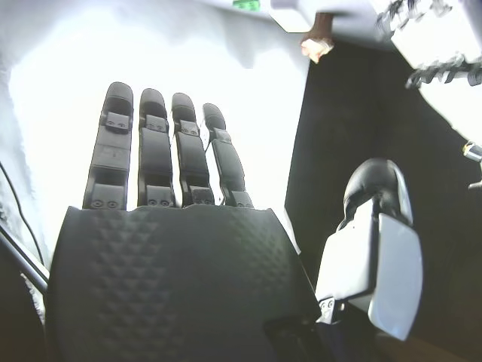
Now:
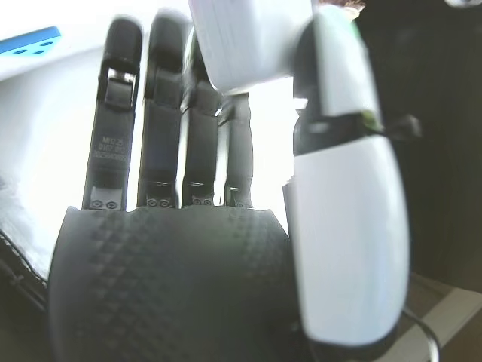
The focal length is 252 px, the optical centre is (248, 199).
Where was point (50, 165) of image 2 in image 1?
[56, 60]
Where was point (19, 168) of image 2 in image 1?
[25, 48]
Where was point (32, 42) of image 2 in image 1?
out of view
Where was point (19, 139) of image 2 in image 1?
[38, 23]
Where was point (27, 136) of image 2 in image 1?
[47, 25]
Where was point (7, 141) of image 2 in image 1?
[25, 19]
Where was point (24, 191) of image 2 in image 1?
[18, 71]
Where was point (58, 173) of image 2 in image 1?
[60, 69]
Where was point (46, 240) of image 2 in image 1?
[15, 126]
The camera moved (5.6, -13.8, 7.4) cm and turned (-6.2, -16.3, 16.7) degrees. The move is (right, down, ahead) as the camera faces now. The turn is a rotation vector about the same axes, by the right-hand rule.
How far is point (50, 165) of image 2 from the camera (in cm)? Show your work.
In image 1: (56, 60)
Lens distortion: too large to triangulate
Estimated depth ≈ 38.3 cm
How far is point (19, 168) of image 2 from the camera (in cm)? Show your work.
In image 1: (25, 48)
Lens distortion: too large to triangulate
Estimated depth ≈ 37.2 cm
